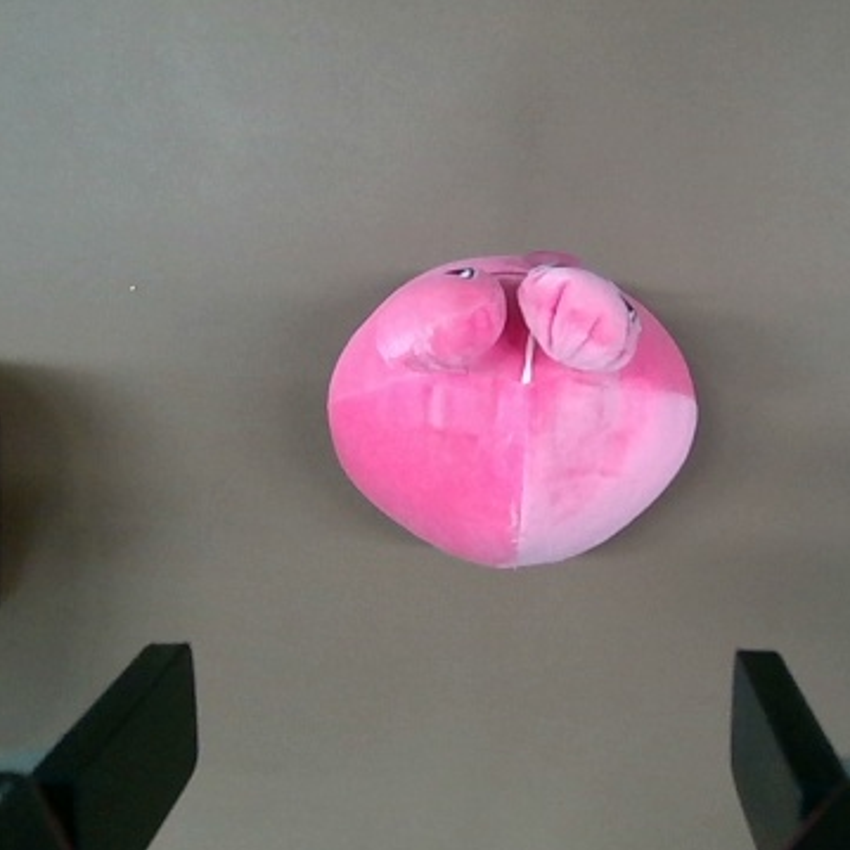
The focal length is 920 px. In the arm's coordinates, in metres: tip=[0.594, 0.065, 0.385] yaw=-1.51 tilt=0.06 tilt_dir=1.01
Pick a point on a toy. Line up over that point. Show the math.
Toy: at (514, 401)
Spot straight below the gripper: (532, 428)
Error right in the image ≈ -0.007 m
Error up in the image ≈ 0.012 m
Image right, in the arm's axes = (cos(yaw), sin(yaw)) = (cos(-1.51), sin(-1.51)) = (0.061, -0.998)
Image up, in the arm's axes = (-sin(yaw), cos(yaw)) = (0.998, 0.061)
Move = error right · image right + error up · image up = -0.007 · (0.061, -0.998) + 0.012 · (0.998, 0.061) = (0.012, 0.008) m
Target = tip + move = (0.594, 0.065) + (0.012, 0.008) = (0.606, 0.073) m
Distance to move = √(0.012² + 0.008²) = 0.014 m
Lined up already (within 0.02 m)? 0.014 < 0.02, so yes
